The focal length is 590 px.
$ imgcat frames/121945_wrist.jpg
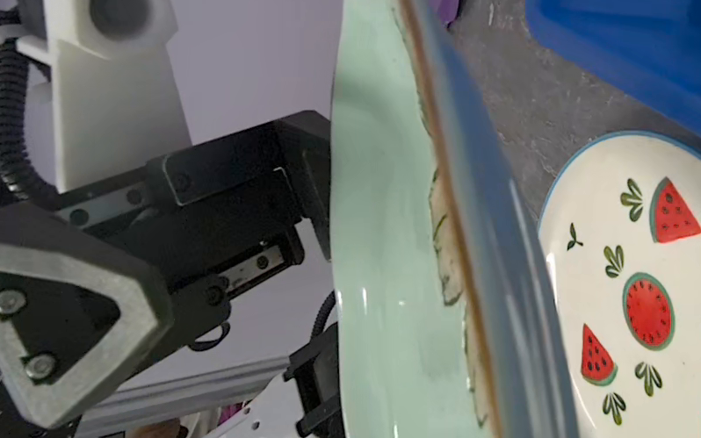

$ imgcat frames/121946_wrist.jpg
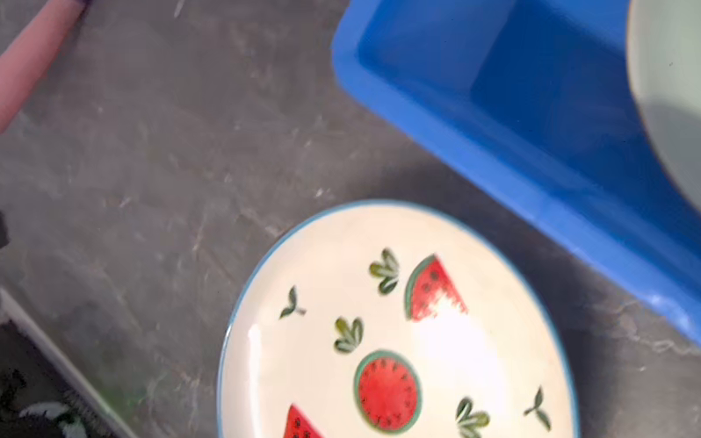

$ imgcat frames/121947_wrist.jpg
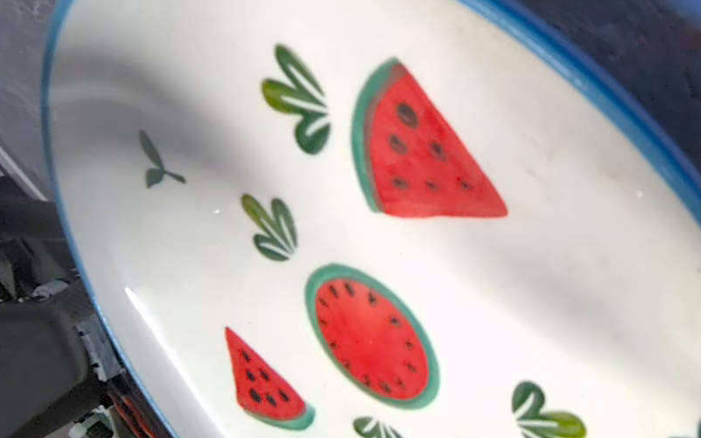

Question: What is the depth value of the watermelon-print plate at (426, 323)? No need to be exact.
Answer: Around 0.14 meters.

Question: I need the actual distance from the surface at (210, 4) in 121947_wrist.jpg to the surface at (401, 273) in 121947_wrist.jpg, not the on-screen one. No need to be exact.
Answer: Straight line: 0.06 meters.

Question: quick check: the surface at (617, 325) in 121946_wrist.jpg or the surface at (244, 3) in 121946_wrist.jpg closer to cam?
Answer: The closer one is the surface at (617, 325) in 121946_wrist.jpg.

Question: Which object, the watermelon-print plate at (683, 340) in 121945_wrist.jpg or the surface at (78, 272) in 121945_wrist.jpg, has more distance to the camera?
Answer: Looks like the watermelon-print plate at (683, 340) in 121945_wrist.jpg.

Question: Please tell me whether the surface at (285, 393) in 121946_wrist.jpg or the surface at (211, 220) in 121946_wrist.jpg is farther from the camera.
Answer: The surface at (211, 220) in 121946_wrist.jpg.

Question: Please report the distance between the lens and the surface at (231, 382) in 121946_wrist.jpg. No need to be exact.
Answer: Roughly 0.37 meters from the viewpoint.

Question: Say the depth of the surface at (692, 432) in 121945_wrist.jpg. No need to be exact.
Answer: Roughly 0.27 meters from the viewpoint.

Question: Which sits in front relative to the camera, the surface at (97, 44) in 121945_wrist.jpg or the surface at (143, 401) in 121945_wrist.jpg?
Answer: Pretty sure it's the surface at (97, 44) in 121945_wrist.jpg.

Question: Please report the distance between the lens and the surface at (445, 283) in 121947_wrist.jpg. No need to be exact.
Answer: Approximately 0.13 meters.

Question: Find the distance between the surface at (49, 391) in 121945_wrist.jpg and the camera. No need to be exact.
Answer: 0.23 meters or so.

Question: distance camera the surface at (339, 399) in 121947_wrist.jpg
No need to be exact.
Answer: Looks like 0.18 meters.

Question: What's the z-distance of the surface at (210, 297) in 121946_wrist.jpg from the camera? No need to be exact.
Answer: Approximately 0.42 meters.

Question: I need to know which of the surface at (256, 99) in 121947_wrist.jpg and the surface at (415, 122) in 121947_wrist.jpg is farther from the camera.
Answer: The surface at (256, 99) in 121947_wrist.jpg, it's more distant.

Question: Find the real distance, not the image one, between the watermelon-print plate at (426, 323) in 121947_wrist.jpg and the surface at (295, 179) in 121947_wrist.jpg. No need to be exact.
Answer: About 0.04 meters, straight-line.

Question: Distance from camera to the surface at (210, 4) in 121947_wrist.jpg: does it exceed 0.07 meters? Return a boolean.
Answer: true

